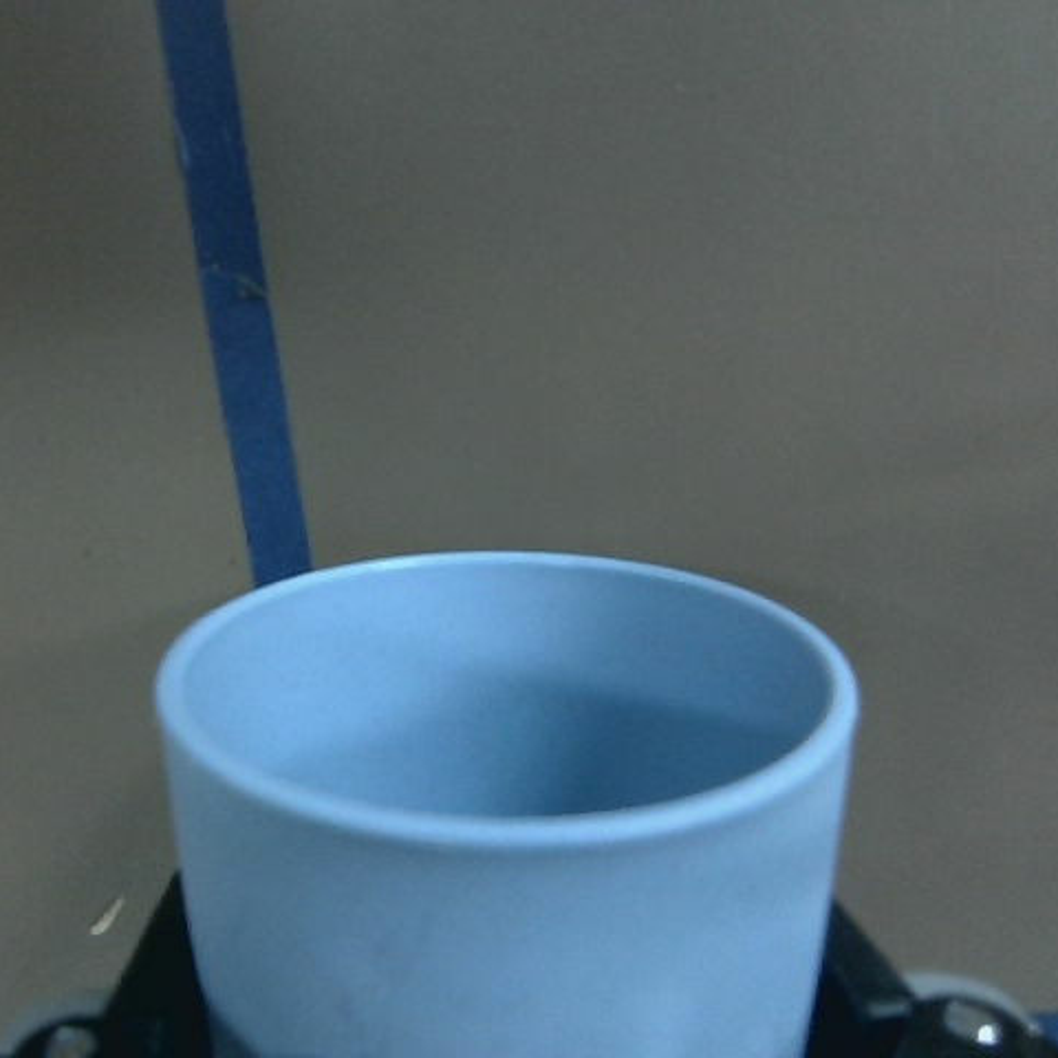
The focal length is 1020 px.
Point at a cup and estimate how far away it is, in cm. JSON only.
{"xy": [508, 803], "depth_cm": 16.4}
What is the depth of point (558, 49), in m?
0.147
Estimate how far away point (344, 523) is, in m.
0.165
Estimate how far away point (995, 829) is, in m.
0.173
